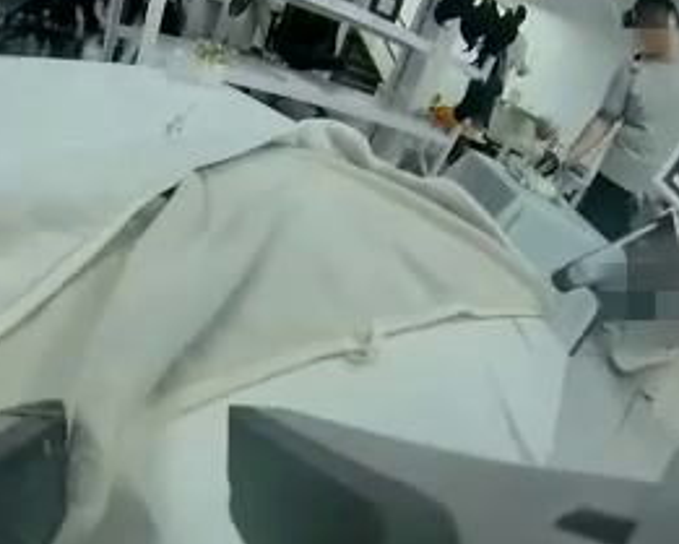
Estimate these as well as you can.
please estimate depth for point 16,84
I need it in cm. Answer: 30.1 centimetres from the camera.
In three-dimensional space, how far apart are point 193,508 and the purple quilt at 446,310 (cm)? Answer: I can't spot any purple quilt.
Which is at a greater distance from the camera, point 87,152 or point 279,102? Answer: I'd go with point 279,102.
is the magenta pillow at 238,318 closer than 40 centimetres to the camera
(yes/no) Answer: This image doesn't seem to have a magenta pillow in it.
